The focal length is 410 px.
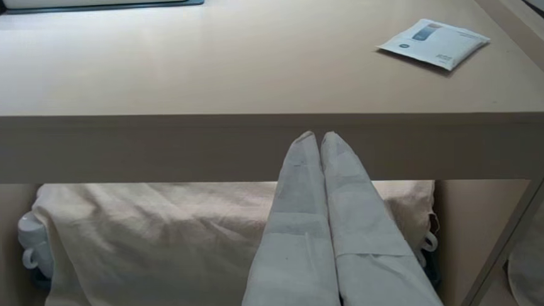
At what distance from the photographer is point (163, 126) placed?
1.405 feet

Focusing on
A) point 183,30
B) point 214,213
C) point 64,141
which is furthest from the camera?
point 214,213

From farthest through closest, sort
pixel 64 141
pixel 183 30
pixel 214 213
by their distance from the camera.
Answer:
1. pixel 214 213
2. pixel 183 30
3. pixel 64 141

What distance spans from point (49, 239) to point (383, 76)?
640mm

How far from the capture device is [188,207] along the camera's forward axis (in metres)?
0.744

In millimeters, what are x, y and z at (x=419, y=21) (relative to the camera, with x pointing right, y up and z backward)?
(210, 189, -586)

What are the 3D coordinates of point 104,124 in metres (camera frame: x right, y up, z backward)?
(-0.173, 0.029, -0.428)

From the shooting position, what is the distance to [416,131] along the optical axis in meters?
0.425

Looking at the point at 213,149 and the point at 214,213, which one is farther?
the point at 214,213

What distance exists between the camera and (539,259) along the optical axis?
751 millimetres

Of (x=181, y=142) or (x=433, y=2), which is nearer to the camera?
(x=181, y=142)

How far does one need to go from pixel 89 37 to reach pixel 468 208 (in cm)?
62.1

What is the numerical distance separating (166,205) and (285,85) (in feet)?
1.296

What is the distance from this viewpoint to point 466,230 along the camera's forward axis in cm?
65.8

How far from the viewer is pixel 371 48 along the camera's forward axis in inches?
20.61

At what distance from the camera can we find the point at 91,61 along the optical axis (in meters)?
0.512

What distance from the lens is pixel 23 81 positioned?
477 mm

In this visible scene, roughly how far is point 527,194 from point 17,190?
2.764 feet

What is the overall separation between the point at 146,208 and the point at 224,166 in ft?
1.120

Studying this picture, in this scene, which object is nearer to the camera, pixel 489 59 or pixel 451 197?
pixel 489 59

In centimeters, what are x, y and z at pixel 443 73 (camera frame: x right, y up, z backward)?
(19.8, 9.2, -47.3)

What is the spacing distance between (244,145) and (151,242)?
392 mm

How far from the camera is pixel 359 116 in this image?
0.415m
